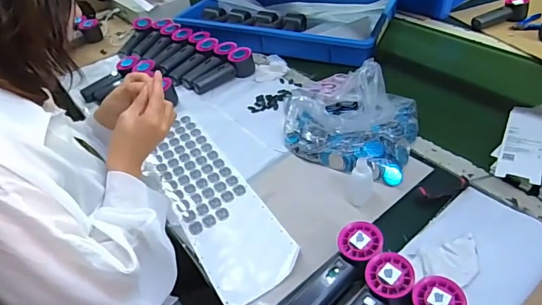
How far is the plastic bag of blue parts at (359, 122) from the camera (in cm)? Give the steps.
Endpoints: (283, 122), (418, 122)
Physical size ~ 24.8 cm
Size in pixels = 418 - 283 = 135 px
Focal length ~ 420 px
Depth = focal length * physical size / size in pixels = 420 * 24.8 / 135 = 77.2 cm
